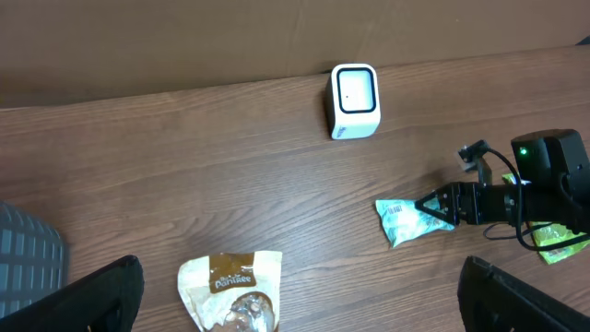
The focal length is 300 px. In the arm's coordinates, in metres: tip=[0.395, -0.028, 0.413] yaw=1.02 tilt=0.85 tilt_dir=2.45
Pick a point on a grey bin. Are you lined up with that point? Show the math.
Grey bin: pixel (33, 249)
Where the gripper would land if lowered straight down: (253, 284)
Error right in the image ≈ -0.270 m
Error up in the image ≈ 0.034 m
Image right, in the arm's axes = (cos(yaw), sin(yaw)) = (cos(1.02), sin(1.02)) = (0.523, 0.852)
Image up, in the arm's axes = (-sin(yaw), cos(yaw)) = (-0.852, 0.523)
Move = error right × image right + error up × image up = -0.270 × (0.523, 0.852) + 0.034 × (-0.852, 0.523) = (-0.170, -0.212) m
New position = tip + move = (0.395, -0.028) + (-0.170, -0.212) = (0.225, -0.240) m
Distance to move = √((-0.170)² + (-0.212)²) = 0.272 m
Lined up (within 0.02 m)? 0.272 ≥ 0.02, so no
